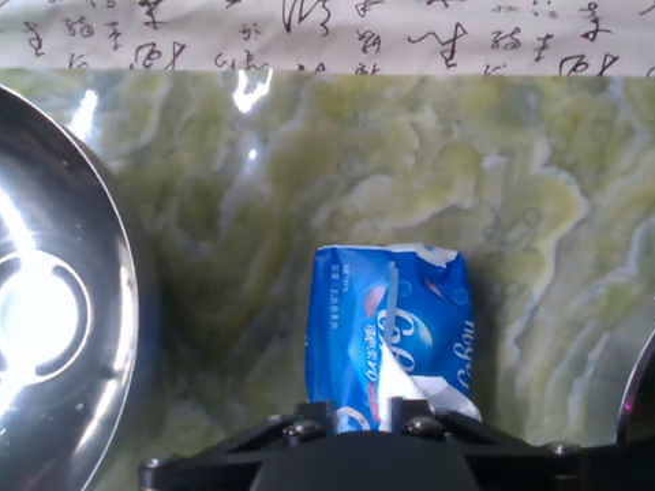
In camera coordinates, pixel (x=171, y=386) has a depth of 0.45 metres.
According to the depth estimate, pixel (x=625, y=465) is 0.26 metres from the camera.
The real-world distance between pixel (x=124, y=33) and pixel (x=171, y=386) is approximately 0.26 metres.
